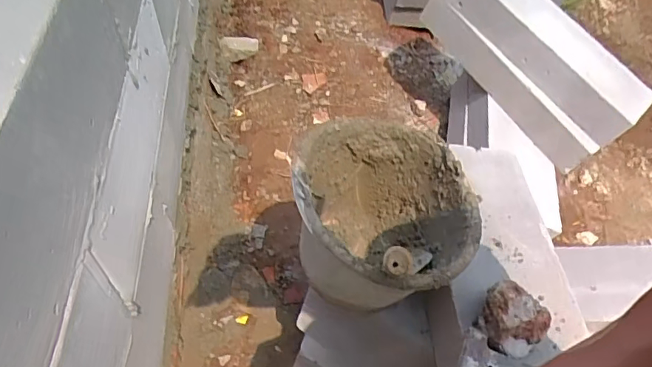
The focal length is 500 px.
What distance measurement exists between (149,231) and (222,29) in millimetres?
1170

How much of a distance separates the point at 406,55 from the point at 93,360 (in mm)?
1405

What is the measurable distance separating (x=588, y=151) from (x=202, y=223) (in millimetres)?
988

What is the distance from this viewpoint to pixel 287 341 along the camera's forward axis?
3.848 feet

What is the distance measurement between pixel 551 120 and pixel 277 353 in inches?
34.66

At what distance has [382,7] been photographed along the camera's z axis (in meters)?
1.922

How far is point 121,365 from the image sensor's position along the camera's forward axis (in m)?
0.706

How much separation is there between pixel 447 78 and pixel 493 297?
117.6 centimetres

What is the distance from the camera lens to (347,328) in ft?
2.875

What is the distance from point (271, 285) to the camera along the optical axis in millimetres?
1240

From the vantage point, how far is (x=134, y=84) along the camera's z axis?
0.854 metres

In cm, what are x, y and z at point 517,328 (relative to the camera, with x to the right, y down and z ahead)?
(24.0, 18.1, 62.6)

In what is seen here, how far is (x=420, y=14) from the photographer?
1.718 meters

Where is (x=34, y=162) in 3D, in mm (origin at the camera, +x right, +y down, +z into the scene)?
(-306, -22, 524)

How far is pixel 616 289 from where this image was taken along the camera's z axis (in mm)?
1175

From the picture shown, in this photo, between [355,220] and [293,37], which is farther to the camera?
[293,37]

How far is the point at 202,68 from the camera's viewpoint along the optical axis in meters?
1.517

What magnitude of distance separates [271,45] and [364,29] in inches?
13.18

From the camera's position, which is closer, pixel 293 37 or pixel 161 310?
pixel 161 310

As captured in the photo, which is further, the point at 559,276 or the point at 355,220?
the point at 355,220

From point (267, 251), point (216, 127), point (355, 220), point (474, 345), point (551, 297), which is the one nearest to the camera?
point (474, 345)

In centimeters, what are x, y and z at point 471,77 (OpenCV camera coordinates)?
(40.1, -29.2, 137.2)

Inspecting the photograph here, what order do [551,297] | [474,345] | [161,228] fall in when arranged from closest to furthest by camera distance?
1. [474,345]
2. [551,297]
3. [161,228]
